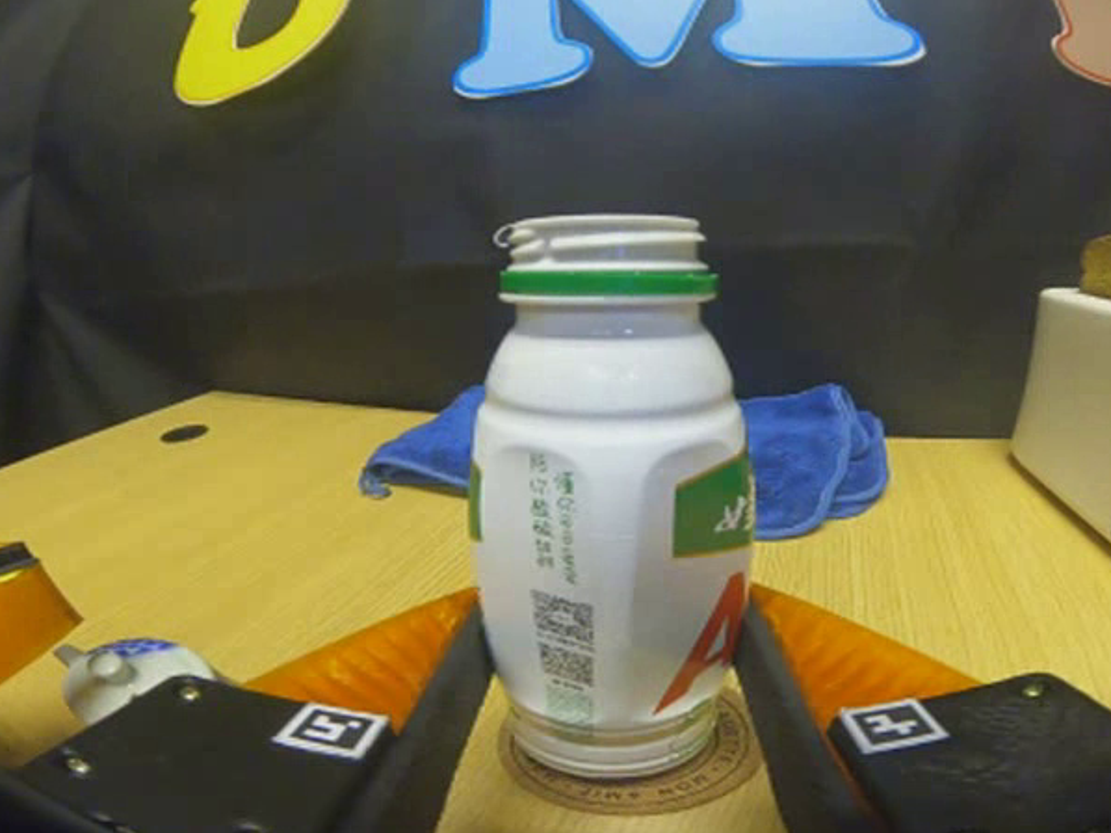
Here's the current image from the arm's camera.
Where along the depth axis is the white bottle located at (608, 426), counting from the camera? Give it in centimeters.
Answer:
9.9 cm
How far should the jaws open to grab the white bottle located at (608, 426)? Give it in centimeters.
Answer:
5.3 cm
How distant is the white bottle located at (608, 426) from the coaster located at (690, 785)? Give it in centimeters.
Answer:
12.5 cm
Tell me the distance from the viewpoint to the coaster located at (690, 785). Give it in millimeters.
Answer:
142 mm
